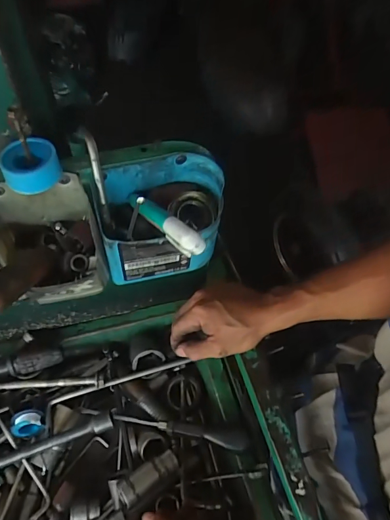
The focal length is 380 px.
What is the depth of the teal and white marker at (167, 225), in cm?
31.3
